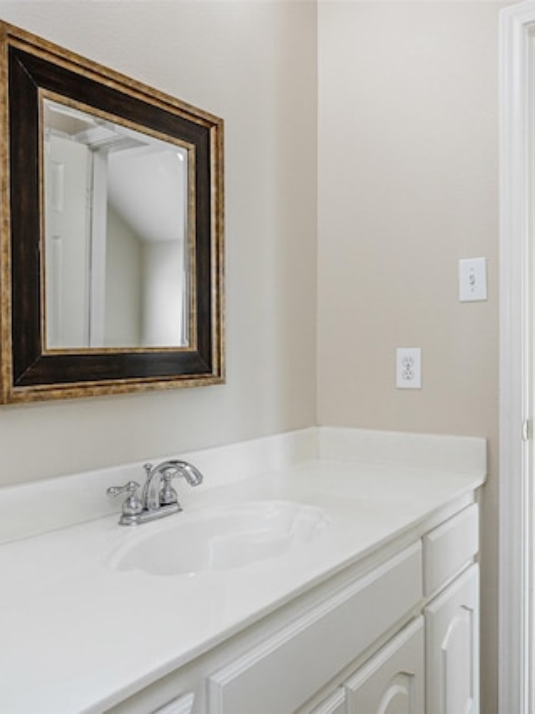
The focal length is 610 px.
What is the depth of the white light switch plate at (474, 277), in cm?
167.4
